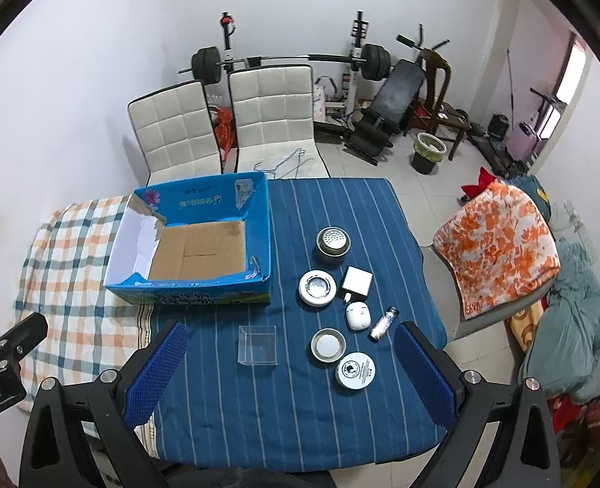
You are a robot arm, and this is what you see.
open blue cardboard box pixel = (x=266, y=239)
the orange floral cover distance to camera (inches) = 24.2
closer one (pixel (x=387, y=322), pixel (x=274, y=129)) = pixel (x=387, y=322)
